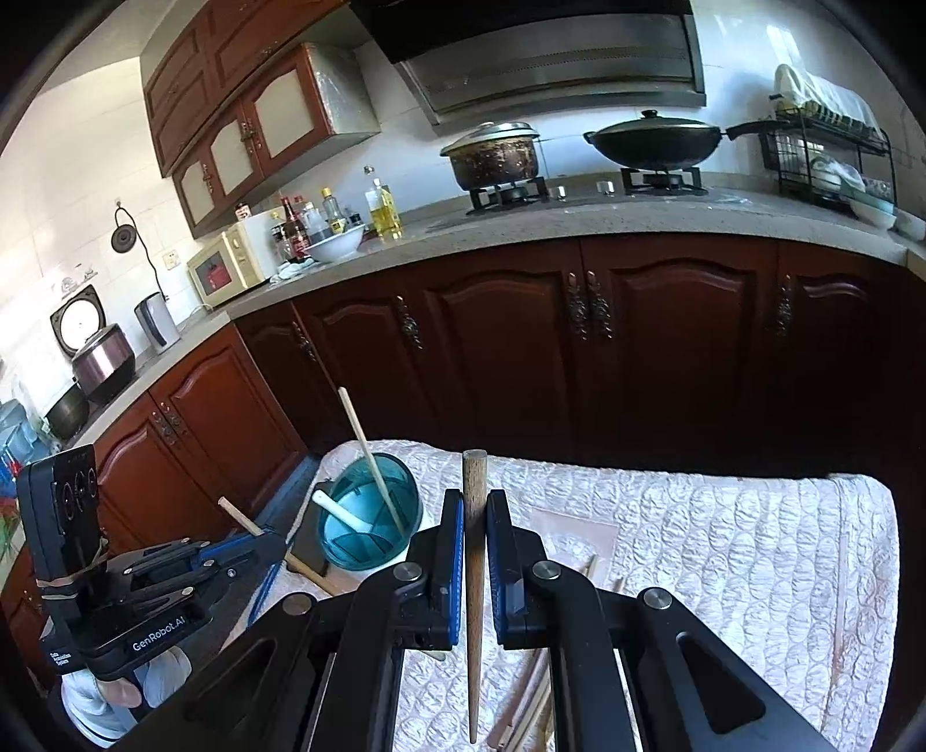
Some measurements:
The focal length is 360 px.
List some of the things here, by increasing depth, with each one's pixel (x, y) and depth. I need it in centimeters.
1. teal plastic bucket: [356, 490], 37.8 cm
2. black wok with lid: [653, 142], 50.3 cm
3. gas stove burner: [666, 183], 61.3 cm
4. brown cooking pot: [493, 154], 64.4 cm
5. gas stove burner: [511, 195], 77.7 cm
6. white bowl: [338, 246], 81.9 cm
7. cooking oil bottle: [385, 219], 101.4 cm
8. microwave oven: [244, 255], 108.7 cm

